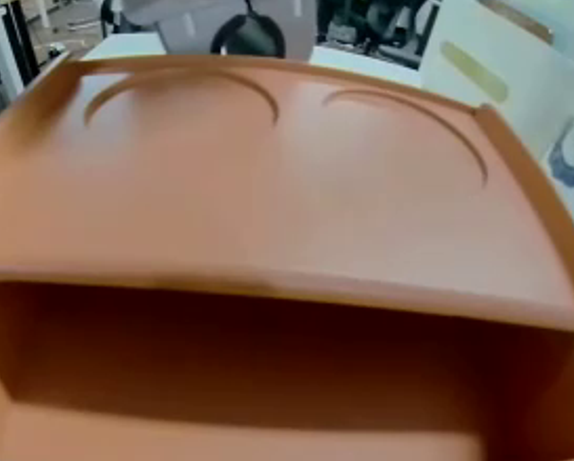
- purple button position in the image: not visible
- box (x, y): (240, 386)
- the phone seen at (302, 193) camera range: not in the image
